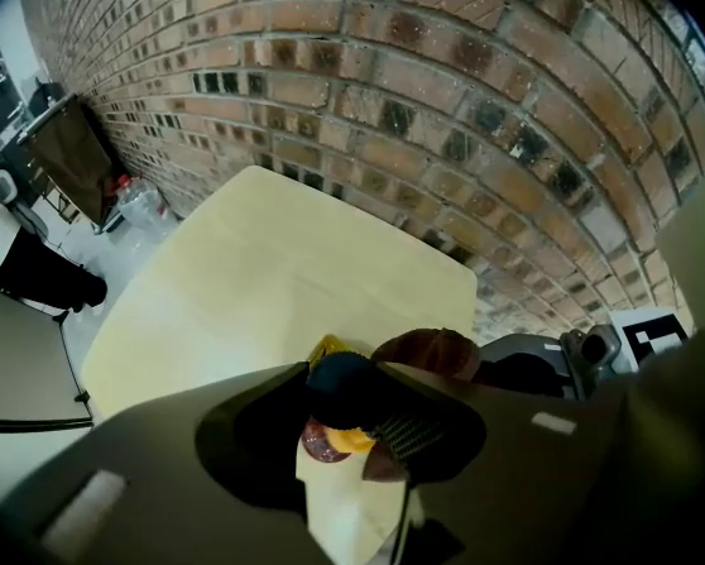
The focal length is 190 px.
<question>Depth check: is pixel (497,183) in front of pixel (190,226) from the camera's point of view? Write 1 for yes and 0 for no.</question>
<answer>1</answer>
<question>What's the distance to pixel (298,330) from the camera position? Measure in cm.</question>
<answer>around 27.7 cm</answer>
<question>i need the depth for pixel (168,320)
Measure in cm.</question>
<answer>around 23.1 cm</answer>
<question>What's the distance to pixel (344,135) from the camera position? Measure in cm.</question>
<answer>around 27.2 cm</answer>
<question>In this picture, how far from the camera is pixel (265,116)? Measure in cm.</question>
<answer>around 27.7 cm</answer>
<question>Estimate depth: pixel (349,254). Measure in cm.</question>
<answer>around 34.7 cm</answer>
